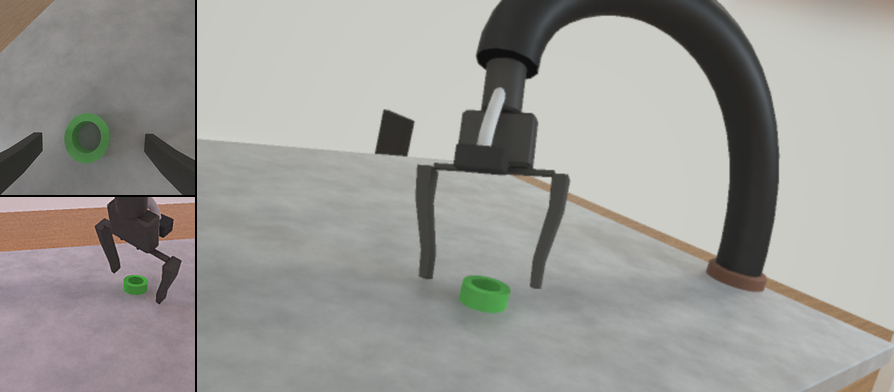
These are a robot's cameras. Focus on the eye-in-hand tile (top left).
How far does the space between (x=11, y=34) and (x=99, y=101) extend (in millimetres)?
2572

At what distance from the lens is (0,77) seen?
7.20 inches

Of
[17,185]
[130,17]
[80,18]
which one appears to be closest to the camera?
[17,185]

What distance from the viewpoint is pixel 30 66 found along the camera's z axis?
0.586 ft

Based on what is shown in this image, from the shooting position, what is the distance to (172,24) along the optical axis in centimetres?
15.4

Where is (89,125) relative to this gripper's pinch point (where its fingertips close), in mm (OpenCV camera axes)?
(-7, -11, 24)

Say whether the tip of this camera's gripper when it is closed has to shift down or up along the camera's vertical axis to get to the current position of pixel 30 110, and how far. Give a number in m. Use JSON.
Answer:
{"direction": "up", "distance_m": 0.028}

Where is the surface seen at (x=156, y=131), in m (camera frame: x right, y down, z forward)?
(0.067, 0.039, 0.112)

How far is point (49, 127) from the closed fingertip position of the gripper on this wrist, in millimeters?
70

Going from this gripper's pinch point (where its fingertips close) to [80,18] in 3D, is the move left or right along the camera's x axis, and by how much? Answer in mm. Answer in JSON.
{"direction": "left", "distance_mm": 31}

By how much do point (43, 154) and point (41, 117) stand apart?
0.049m

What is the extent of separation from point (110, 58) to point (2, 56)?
221mm

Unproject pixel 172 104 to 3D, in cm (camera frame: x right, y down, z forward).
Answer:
(8.9, 0.8, 11.8)

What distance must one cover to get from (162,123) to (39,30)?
277 millimetres

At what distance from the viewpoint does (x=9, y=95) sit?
166 mm

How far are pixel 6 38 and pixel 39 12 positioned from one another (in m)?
0.779

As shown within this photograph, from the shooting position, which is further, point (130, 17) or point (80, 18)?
point (80, 18)

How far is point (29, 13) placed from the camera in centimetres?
193.4

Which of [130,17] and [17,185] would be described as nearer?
[17,185]

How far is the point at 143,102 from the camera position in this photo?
0.124 m

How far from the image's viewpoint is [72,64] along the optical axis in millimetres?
163

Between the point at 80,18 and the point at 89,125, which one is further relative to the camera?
the point at 80,18

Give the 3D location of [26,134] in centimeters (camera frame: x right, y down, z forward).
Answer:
(-9.8, 5.2, 13.8)

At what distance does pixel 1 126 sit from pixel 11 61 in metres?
0.122

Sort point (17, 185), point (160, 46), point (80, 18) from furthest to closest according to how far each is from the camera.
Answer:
point (80, 18) → point (160, 46) → point (17, 185)

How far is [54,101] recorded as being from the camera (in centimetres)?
14.7

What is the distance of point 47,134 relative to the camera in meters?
0.132
